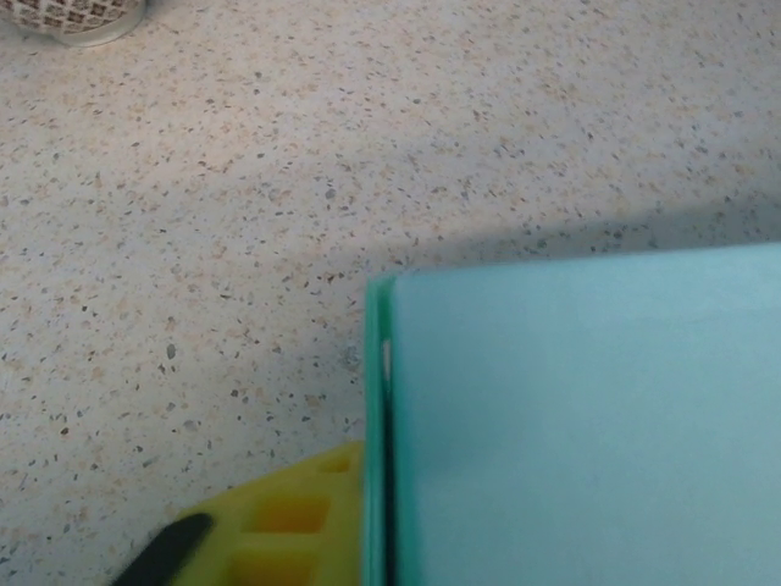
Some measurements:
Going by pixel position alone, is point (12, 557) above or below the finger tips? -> Below.
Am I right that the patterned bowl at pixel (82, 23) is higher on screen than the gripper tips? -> Yes.
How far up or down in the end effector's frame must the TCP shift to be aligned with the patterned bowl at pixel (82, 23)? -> 8.5 centimeters up.
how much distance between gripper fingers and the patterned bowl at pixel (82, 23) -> Approximately 25.6 centimeters.
